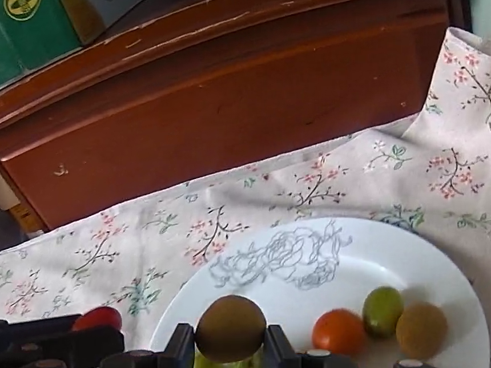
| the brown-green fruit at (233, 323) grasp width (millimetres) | 22 |
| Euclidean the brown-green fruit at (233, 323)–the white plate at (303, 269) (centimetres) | 15.2 |
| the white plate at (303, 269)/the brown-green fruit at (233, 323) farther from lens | white plate |
